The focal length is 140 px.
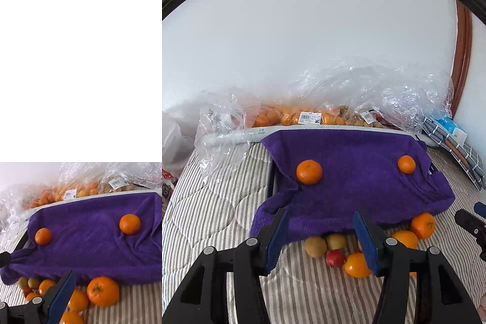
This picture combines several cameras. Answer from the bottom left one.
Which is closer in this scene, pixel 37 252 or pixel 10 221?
pixel 37 252

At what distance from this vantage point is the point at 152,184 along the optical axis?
0.911 feet

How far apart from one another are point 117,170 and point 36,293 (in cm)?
35.8

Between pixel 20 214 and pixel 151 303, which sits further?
pixel 20 214

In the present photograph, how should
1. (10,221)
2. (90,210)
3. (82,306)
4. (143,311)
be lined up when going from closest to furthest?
(143,311) → (82,306) → (90,210) → (10,221)

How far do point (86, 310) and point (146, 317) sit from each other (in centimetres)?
8.6

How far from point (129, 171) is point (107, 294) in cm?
31.7

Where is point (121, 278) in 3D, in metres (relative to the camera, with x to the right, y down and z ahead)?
(0.052, 0.048, 0.175)

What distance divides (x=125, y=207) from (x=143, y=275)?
0.623 ft

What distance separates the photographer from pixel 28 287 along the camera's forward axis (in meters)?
0.24

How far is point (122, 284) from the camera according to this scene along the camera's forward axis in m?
0.18

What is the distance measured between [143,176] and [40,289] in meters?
0.34

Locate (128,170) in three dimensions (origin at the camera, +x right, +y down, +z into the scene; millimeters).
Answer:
(119, -198, 318)

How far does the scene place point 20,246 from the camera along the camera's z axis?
32.4 cm

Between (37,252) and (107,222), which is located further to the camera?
(37,252)

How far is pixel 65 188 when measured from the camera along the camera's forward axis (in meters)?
0.46

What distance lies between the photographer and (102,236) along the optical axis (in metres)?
0.27

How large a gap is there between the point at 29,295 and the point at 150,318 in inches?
7.42

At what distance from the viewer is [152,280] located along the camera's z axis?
16.6 cm

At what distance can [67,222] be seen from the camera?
1.155ft

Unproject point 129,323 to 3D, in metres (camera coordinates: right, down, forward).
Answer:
(0.056, 0.107, 0.150)

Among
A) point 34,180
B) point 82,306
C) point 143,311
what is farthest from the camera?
point 34,180

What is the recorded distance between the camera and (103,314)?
17.3 cm
